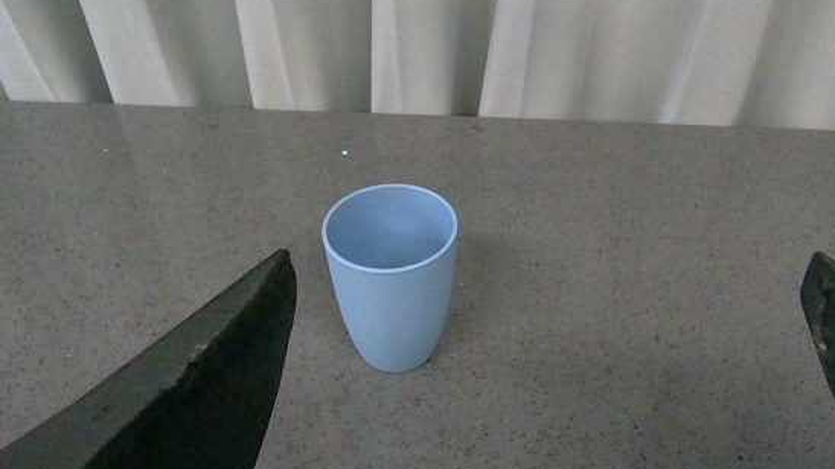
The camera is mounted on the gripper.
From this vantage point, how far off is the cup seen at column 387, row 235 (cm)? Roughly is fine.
Approximately 40 centimetres.
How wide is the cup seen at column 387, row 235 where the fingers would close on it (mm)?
Best guess: 67 millimetres.
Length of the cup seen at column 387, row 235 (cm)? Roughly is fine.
Around 12 centimetres long.
